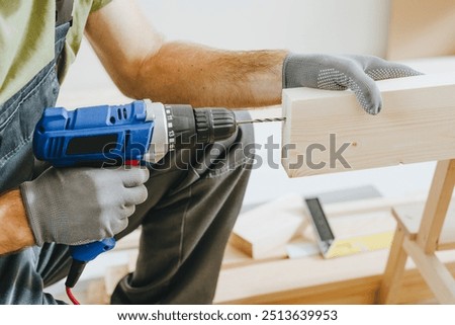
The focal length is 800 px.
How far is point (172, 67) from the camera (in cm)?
121.4
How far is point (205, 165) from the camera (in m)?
1.19
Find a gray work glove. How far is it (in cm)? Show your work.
Location: (344, 75)
Endpoints: (283, 69), (421, 74)
Span in pixels = sqrt((421 - 283)**2 + (74 - 69)**2) = 138 px
Actual span ~ 17.1 cm
Depth = focal length * actual span / span in pixels = 800 * 17.1 / 138 = 99.1 cm
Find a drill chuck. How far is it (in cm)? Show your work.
Location: (214, 125)
Endpoints: (196, 126), (236, 123)
Span in pixels = sqrt((236 - 196)**2 + (126 - 123)**2) = 40 px
Actual span ~ 4.9 cm
Depth = focal length * actual span / span in pixels = 800 * 4.9 / 40 = 98.0 cm
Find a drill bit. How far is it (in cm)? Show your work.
Location: (261, 120)
Endpoints: (237, 123), (285, 118)
Span in pixels = sqrt((285 - 237)**2 + (123 - 118)**2) = 48 px
Actual span ~ 6.3 cm
Depth = focal length * actual span / span in pixels = 800 * 6.3 / 48 = 105.0 cm
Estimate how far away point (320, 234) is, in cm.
148.8
